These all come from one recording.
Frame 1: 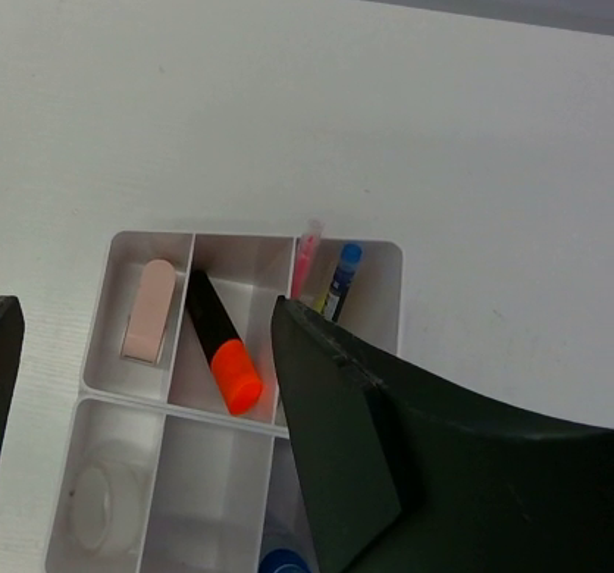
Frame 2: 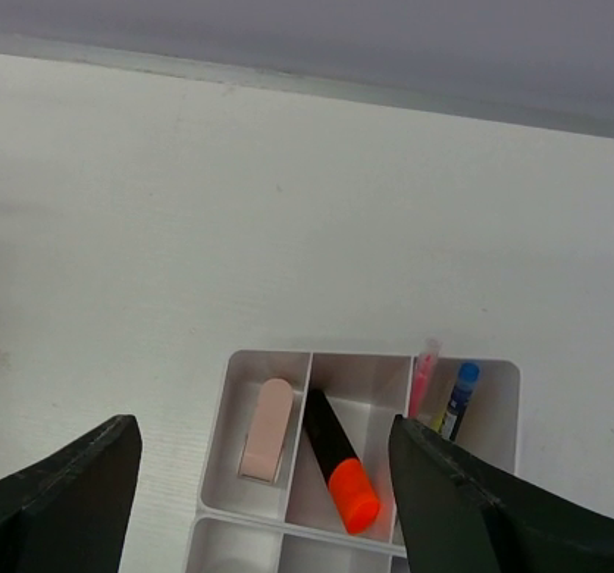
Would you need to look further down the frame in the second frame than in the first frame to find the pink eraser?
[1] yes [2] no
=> 1
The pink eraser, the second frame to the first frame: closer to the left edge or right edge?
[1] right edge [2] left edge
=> 2
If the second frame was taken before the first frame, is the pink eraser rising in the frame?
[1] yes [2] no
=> 1
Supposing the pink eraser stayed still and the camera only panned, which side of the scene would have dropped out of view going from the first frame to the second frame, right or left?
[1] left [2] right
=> 2
